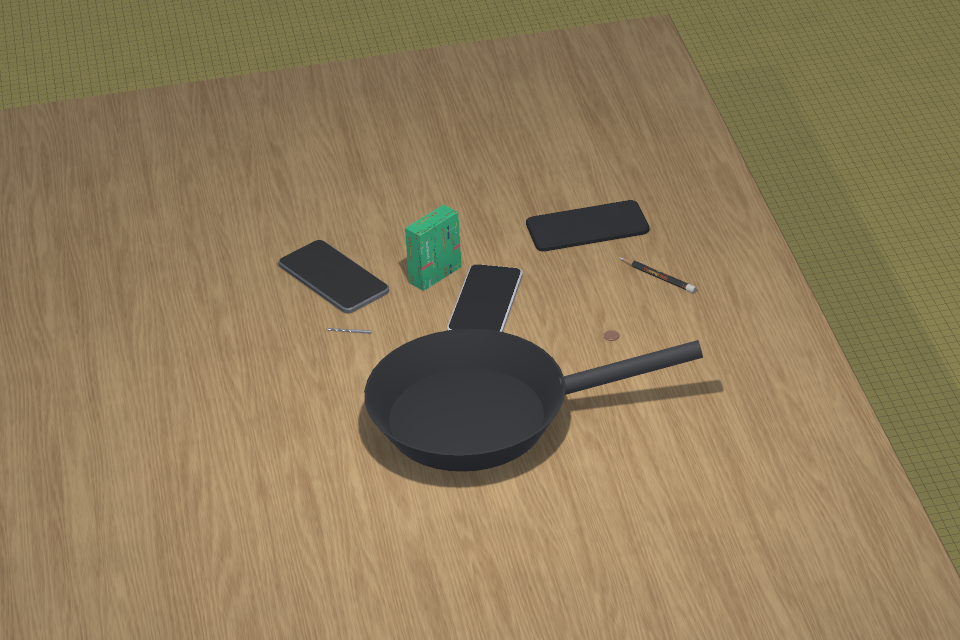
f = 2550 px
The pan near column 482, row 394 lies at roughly 309 centimetres from the camera.
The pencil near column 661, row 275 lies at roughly 326 centimetres from the camera.
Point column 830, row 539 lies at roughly 286 centimetres from the camera.
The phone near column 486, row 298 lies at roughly 324 centimetres from the camera.
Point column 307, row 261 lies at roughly 332 centimetres from the camera.
